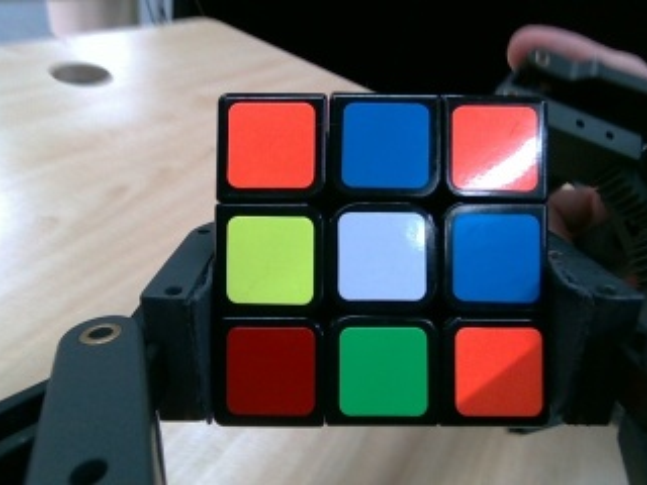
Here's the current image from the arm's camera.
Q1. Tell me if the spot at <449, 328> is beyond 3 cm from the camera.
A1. Yes.

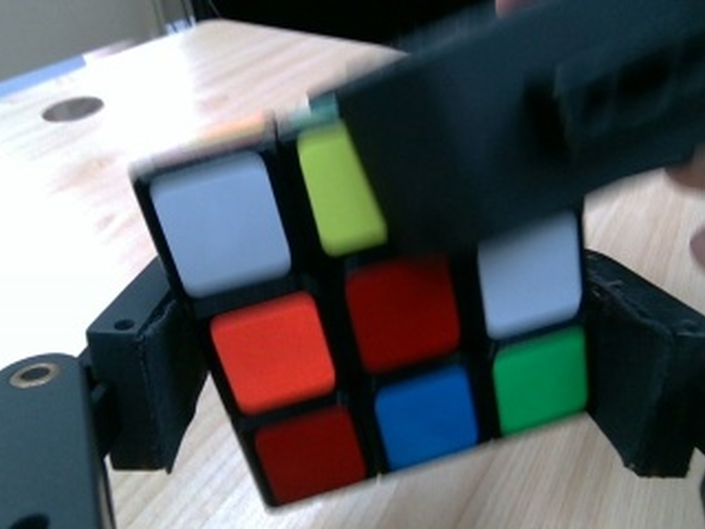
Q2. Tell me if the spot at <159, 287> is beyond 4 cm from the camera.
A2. Yes.

